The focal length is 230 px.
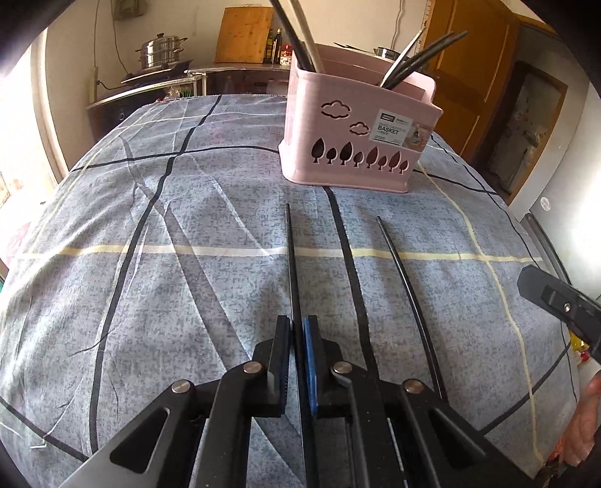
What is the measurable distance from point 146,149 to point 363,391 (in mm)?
334

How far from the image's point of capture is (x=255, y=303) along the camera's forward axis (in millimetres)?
133

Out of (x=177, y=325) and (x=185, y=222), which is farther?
(x=185, y=222)

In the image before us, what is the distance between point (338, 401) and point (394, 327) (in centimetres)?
8.6

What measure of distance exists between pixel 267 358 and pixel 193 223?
123mm

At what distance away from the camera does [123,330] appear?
0.107 meters

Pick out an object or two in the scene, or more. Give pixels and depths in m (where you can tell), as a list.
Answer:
- steamer pot (162,51)
- black chopstick (291,263): 0.154 m
- pink utensil basket (353,143): 0.190 m

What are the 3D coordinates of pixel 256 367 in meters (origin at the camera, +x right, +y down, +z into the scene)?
(-0.015, 0.038, 0.077)

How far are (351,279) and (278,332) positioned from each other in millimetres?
71

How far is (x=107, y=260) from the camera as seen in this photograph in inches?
5.19

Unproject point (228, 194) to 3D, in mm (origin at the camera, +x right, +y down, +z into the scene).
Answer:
(-59, -59, 186)

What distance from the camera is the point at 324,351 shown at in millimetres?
90

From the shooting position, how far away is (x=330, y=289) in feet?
0.483

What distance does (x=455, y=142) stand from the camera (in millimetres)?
1231

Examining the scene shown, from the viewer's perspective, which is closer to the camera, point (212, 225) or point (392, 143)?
point (212, 225)

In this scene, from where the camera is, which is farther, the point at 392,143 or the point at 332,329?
the point at 392,143

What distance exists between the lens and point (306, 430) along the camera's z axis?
0.093 m

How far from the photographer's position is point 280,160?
23.6 cm
